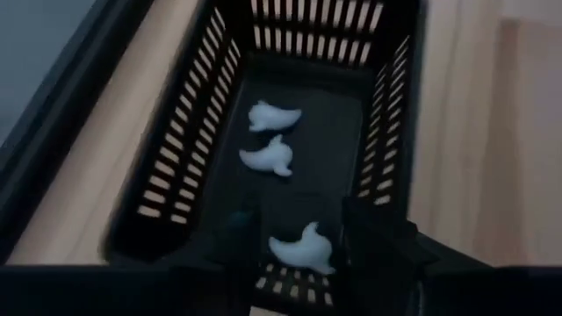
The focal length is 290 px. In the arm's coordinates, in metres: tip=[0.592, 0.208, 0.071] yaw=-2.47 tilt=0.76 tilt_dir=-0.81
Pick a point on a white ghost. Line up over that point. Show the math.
White ghost: at (305, 254)
Going straight down, the gripper lands at: (310, 231)
Gap right in the image: about -0.003 m
Gap up in the image: about -0.012 m
Image right, in the arm's axes = (cos(yaw), sin(yaw)) = (cos(-2.47), sin(-2.47)) = (-0.783, -0.622)
Image up, in the arm's axes = (-sin(yaw), cos(yaw)) = (0.622, -0.783)
Move = gap right * image right + gap up * image up = -0.003 * (-0.783, -0.622) + (-0.012) * (0.622, -0.783) = (-0.005, 0.011) m
New position = tip + move = (0.592, 0.208) + (-0.005, 0.011) = (0.587, 0.219) m
Length of the move = sqrt((-0.005)^2 + 0.011^2) = 0.012 m
Already lined up (within 0.02 m)? 0.012 < 0.02, so yes
